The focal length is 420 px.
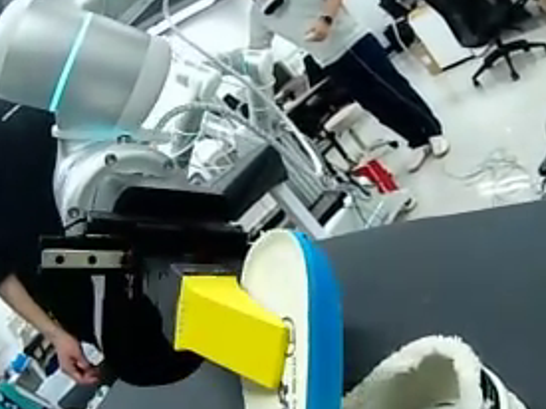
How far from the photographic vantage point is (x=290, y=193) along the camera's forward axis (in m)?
1.569

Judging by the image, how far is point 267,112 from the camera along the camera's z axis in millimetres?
1854

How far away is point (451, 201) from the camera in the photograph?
182.4 cm

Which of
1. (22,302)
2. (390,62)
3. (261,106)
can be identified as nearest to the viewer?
(22,302)

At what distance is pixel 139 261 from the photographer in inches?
7.28

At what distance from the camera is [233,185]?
1.339 meters

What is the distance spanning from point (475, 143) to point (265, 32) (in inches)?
51.38

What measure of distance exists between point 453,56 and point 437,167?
1.952m

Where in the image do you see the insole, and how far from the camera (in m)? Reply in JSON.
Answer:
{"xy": [308, 338], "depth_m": 0.111}

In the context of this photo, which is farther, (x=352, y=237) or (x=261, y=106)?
(x=261, y=106)

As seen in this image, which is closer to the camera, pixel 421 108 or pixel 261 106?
pixel 261 106

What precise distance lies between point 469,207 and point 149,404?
162.7 cm

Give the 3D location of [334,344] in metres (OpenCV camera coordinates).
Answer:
(0.017, 0.039, 0.111)

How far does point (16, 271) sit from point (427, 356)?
97.0cm

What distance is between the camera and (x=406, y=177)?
2398 mm

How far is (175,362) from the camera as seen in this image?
0.708ft

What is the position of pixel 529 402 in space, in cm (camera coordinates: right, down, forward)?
(10.3, 7.6, 13.1)

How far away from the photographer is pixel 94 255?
0.175 metres
